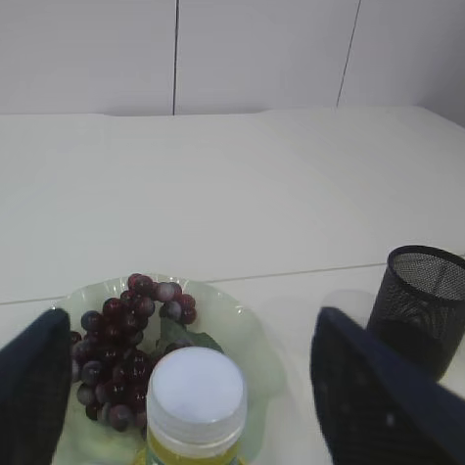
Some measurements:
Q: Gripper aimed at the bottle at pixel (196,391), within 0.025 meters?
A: Nope
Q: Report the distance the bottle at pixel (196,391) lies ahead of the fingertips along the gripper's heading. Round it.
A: Around 5 centimeters forward.
